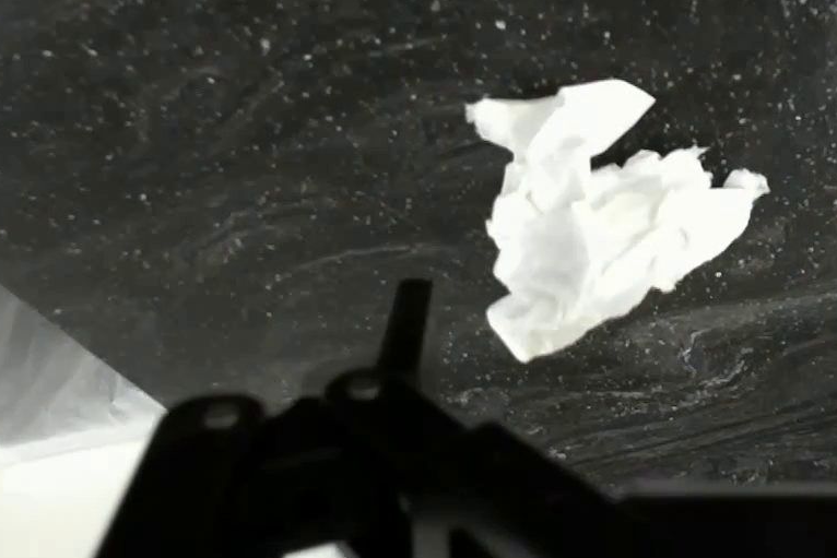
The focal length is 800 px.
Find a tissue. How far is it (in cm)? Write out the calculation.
Pixel: (587, 228)
Edges: (486, 233), (769, 189)
Apparent span = sqrt((769 - 486)**2 + (233 - 189)**2) = 286 px
Actual span ~ 8.8 cm
Depth = focal length * actual span / apparent span = 800 * 8.8 / 286 = 24.6 cm
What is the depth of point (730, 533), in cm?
8.9
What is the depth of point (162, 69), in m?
0.193
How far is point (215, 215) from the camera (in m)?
0.235
